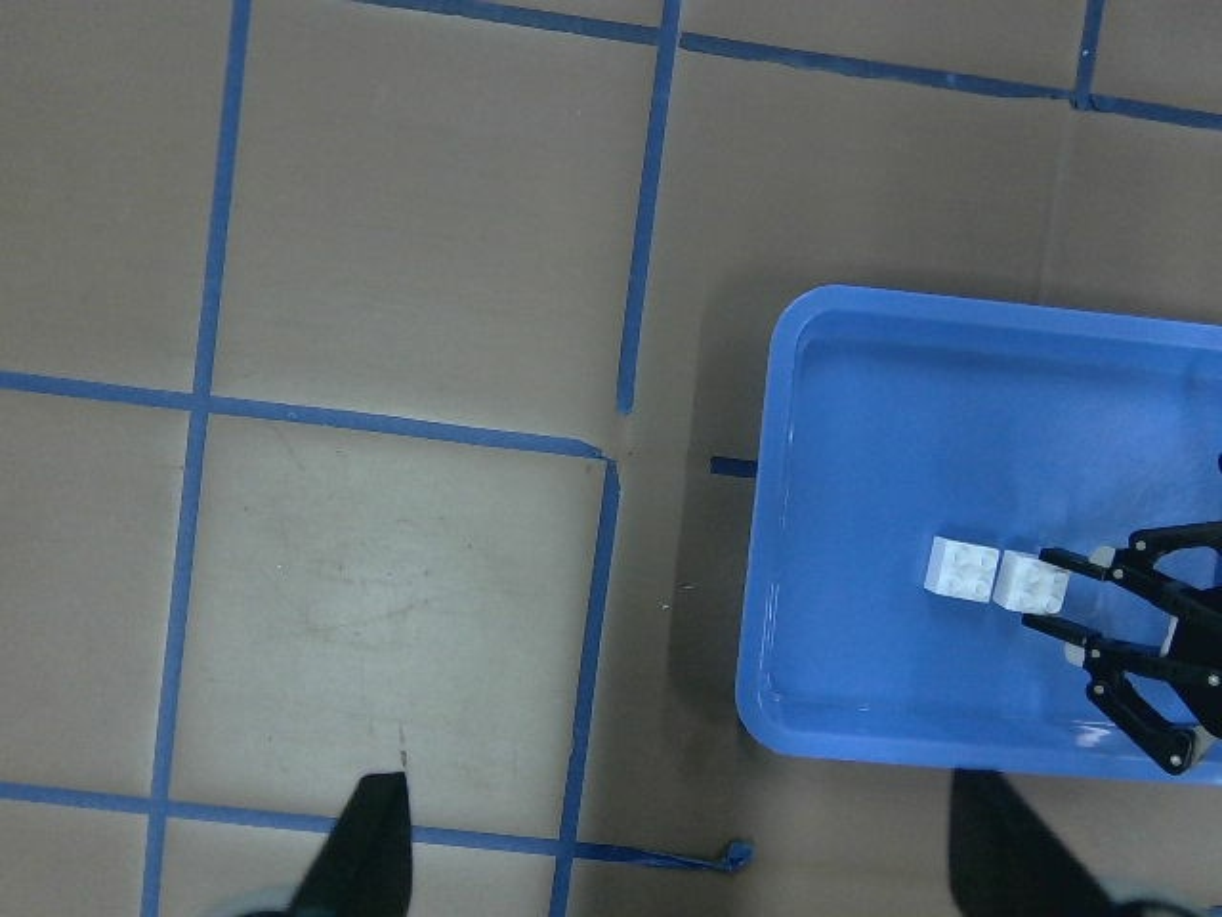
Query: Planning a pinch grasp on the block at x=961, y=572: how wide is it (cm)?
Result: about 3.6 cm
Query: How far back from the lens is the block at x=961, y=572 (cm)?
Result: about 51.2 cm
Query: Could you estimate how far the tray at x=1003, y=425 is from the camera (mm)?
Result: about 529 mm
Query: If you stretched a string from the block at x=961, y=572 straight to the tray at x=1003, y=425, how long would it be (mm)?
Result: about 93 mm
